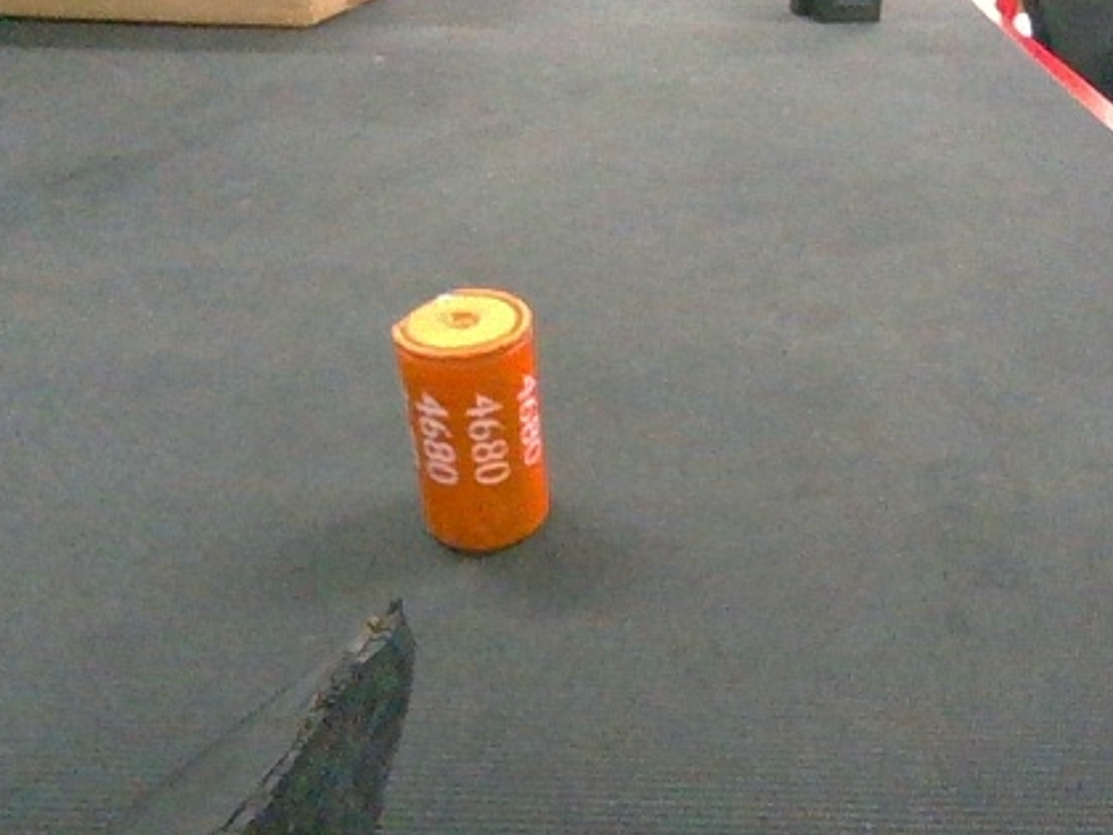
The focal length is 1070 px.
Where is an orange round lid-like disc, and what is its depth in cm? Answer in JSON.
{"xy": [467, 322], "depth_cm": 34.5}
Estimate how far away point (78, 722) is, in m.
0.305
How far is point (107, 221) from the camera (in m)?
0.639
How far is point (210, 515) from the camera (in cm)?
38.5
